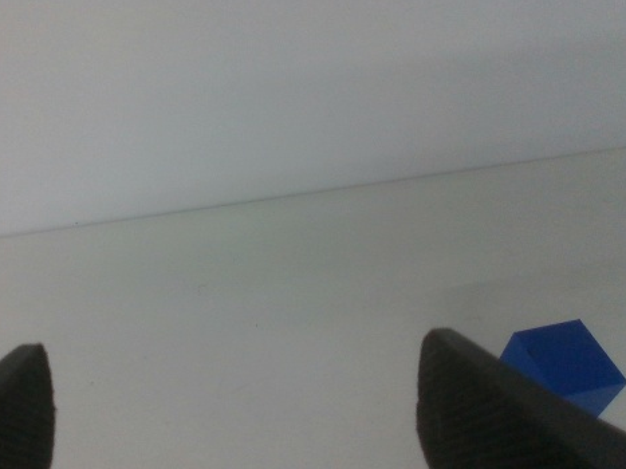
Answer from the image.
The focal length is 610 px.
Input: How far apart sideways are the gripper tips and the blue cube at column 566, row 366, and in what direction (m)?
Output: right: 0.205 m
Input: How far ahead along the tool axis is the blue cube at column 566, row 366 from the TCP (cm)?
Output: 20.9 cm
